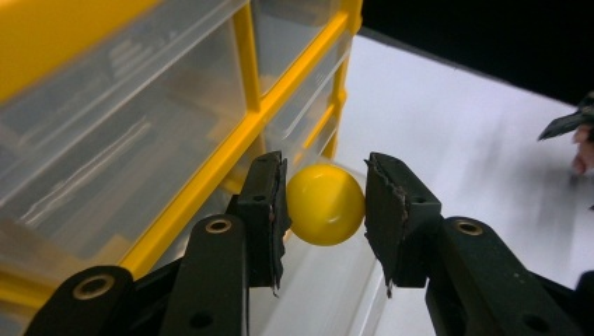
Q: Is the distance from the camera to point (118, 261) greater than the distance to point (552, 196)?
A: no
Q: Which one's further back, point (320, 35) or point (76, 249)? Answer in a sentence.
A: Between point (320, 35) and point (76, 249), the object deeper in the scene is point (320, 35).
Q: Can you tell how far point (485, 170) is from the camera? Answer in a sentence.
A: From the look of it, point (485, 170) is 41.2 cm from the camera.
